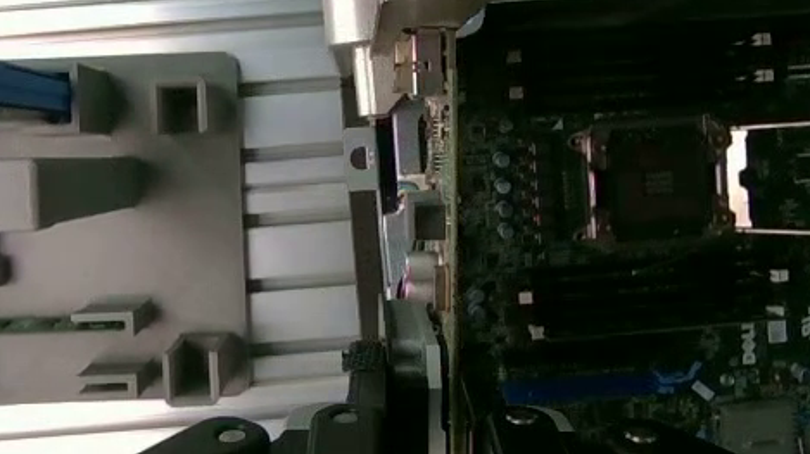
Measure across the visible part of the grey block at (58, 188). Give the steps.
Real size ≈ 2.7 cm
Opposite edges: (58, 160), (59, 222)
Apparent size = √((59 - 58)² + (222 - 160)²) = 62 px
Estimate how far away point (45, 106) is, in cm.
34.8
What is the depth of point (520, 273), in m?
0.398
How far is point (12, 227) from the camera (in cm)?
26.9
